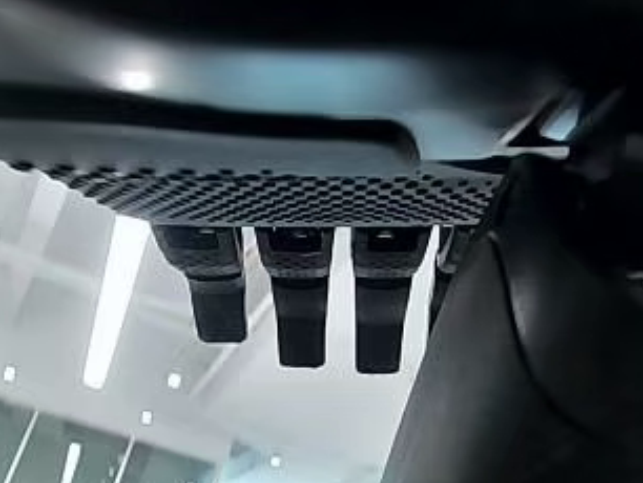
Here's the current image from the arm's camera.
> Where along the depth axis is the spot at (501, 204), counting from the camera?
Approximately 0.070 metres.
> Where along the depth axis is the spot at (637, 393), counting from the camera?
Approximately 0.060 metres.
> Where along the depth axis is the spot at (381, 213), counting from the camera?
Approximately 0.098 metres.
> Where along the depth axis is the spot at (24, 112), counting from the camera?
Approximately 0.066 metres.
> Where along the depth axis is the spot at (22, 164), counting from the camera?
Approximately 0.076 metres.
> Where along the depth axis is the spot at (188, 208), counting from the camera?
Approximately 0.102 metres.
